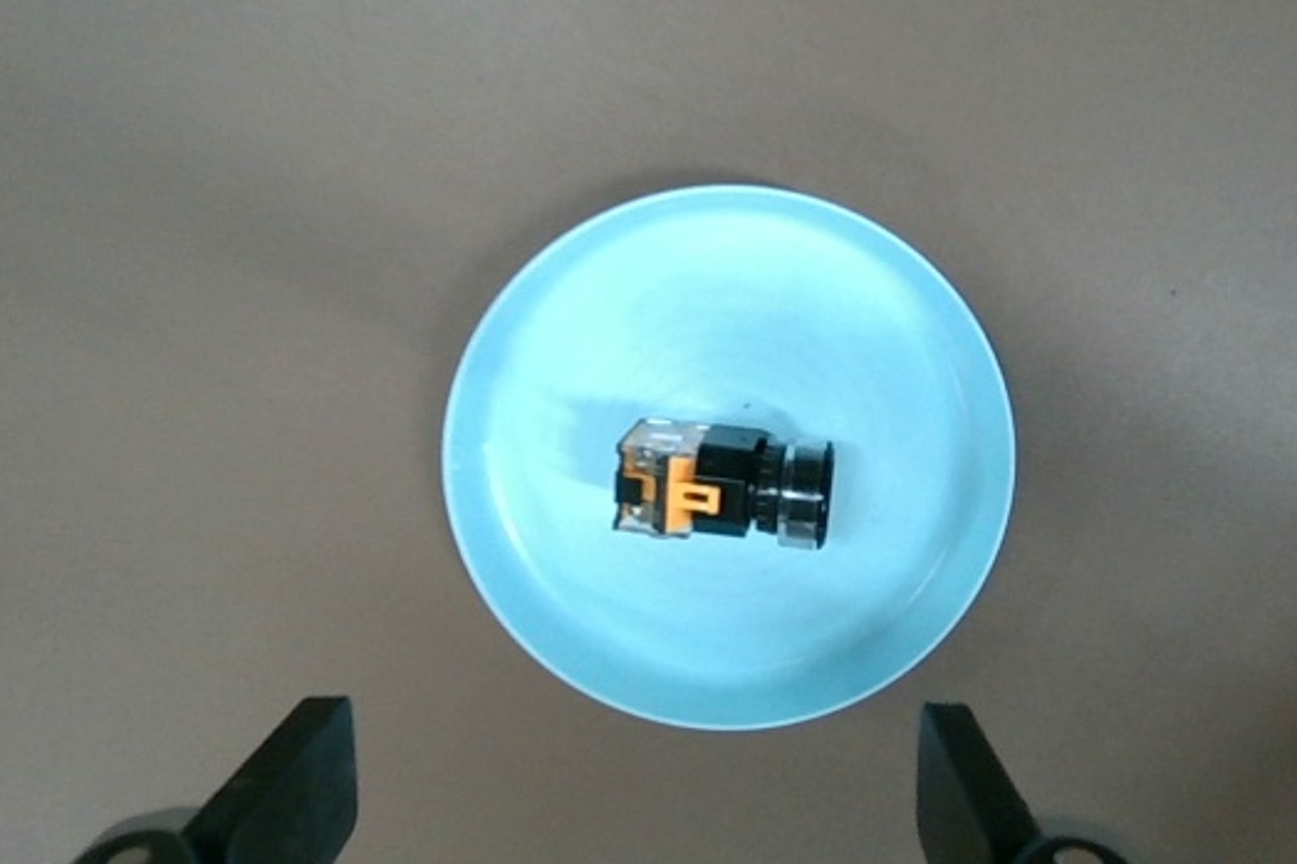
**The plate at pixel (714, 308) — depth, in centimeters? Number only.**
31.5

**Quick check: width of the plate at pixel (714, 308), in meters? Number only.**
0.187

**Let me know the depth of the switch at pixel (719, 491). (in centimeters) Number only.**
29.3

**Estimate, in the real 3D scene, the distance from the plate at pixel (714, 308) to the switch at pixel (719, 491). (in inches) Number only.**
2.4

